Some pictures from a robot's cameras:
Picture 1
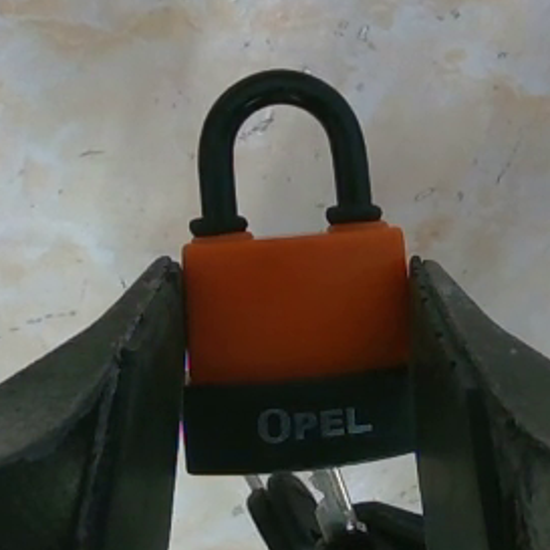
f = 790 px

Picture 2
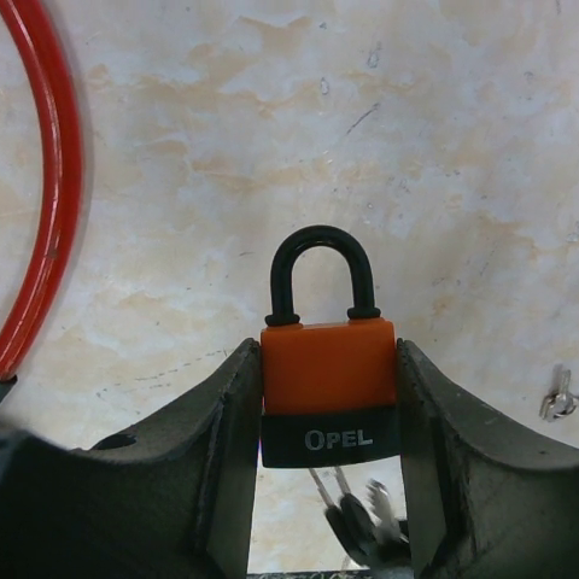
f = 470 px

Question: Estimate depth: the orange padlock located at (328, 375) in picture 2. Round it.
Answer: Roughly 14 cm.

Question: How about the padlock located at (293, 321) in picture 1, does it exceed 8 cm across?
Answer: nope

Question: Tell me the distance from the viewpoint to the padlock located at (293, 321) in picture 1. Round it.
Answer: It's roughly 14 cm from the lens.

